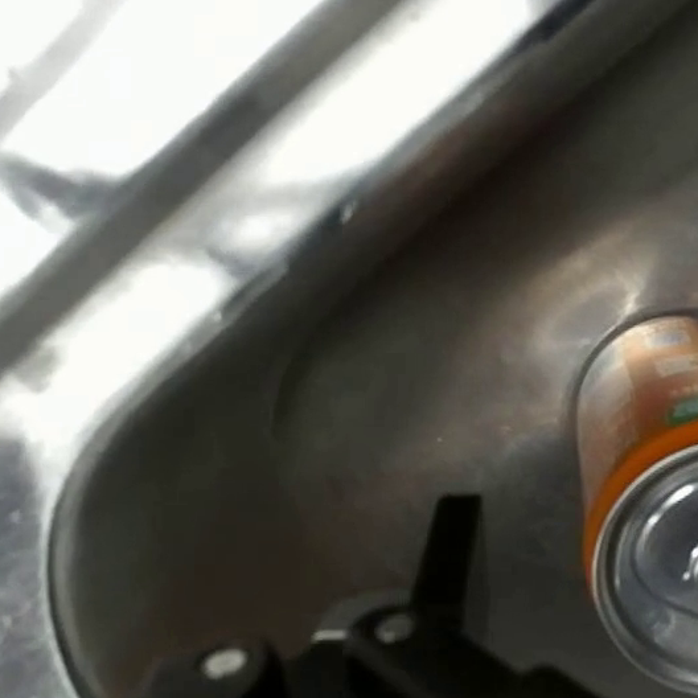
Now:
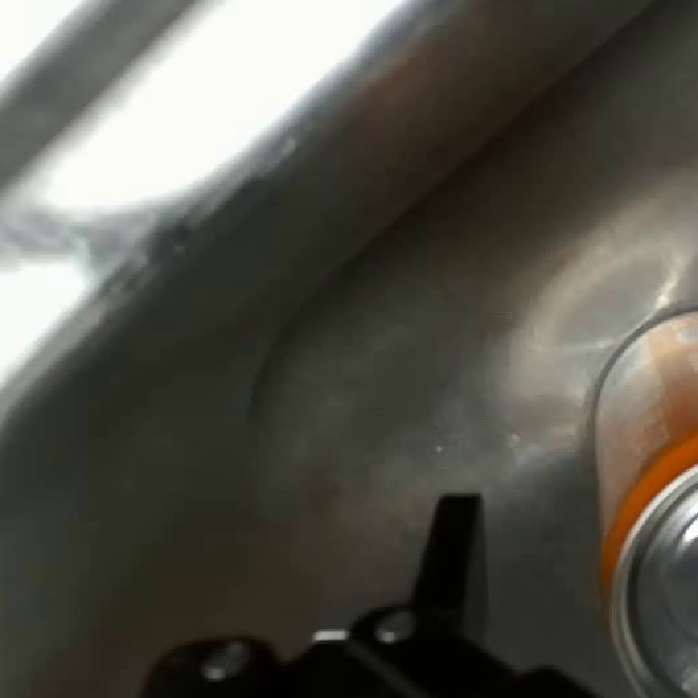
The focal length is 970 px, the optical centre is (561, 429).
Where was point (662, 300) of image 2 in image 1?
[632, 307]
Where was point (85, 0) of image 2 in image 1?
[181, 120]
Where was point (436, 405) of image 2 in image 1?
[434, 402]
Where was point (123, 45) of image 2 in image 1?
[210, 153]
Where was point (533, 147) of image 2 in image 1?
[517, 176]
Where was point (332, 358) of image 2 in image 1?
[342, 363]
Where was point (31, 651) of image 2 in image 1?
[127, 619]
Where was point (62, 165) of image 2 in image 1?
[162, 243]
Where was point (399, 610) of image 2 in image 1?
on the gripper
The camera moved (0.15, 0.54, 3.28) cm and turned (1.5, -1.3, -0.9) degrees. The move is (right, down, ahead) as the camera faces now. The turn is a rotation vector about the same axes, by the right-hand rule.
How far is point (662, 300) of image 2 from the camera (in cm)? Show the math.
Match in image 1: (632, 307)
Lens distortion: small
Without the rotation = (632, 307) rotated by (-1.5, 1.3, 0.9) degrees = (656, 334)
Shift in y = 334 - 300 = 34 px
Pixels from centre = 334 - 429 = -95 px
Depth = (focal length * move down - pixels from centre * move ahead) / shift = (970 * 0.54 - (-95) * 3.28) / 34 = (523.8 - (-311.6)) / 34 = 835.4 / 34 = 24.6 cm
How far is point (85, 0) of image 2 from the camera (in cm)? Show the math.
Match in image 1: (181, 120)
Lens distortion: small
Without the rotation = (181, 120) rotated by (-1.5, 1.3, 0.9) degrees = (214, 145)
Shift in y = 145 - 0 = 145 px
Pixels from centre = 145 - 429 = -284 px
Depth = (focal length * move down - pixels from centre * move ahead) / shift = (970 * 0.54 - (-284) * 3.28) / 145 = (523.8 - (-931.52)) / 145 = 1455.32 / 145 = 10.0 cm
